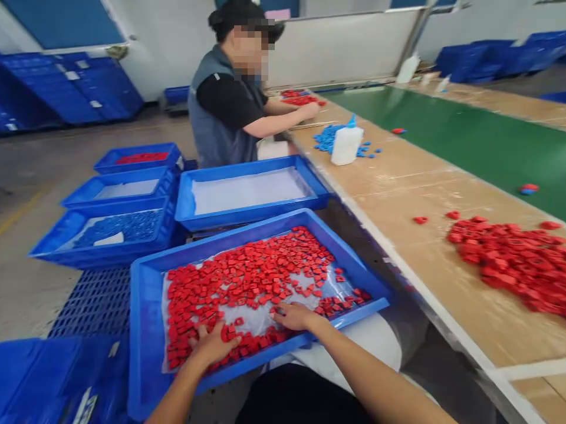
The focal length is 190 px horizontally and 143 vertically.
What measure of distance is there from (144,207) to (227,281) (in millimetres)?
1105

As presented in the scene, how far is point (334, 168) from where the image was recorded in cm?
70.0

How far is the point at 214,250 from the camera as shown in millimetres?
681

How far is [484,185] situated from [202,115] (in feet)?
3.65

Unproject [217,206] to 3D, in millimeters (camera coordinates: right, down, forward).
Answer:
(-360, -37, 1005)

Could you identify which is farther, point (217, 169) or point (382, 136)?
point (217, 169)

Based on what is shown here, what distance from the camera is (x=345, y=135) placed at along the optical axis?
0.61 meters

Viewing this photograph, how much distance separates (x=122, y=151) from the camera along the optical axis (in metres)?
1.77

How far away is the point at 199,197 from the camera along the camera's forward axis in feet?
3.26

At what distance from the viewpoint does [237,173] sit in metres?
0.97

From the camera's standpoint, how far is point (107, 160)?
1.70 meters

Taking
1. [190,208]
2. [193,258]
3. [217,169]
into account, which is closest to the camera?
[193,258]

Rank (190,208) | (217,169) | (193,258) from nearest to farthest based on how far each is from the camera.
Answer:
(193,258), (190,208), (217,169)

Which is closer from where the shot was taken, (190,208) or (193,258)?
(193,258)

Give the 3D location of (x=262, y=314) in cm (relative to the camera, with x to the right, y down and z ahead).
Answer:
(-5.7, 38.6, 52.0)

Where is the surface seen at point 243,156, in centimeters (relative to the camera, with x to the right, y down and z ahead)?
(-21.2, -39.6, 100.8)

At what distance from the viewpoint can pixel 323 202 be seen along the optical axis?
0.78 m

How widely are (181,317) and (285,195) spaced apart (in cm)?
74.5

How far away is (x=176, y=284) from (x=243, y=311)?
9.80 inches

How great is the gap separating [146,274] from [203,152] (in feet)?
2.91

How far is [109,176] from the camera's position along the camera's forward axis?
1.51m

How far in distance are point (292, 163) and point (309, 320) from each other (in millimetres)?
883
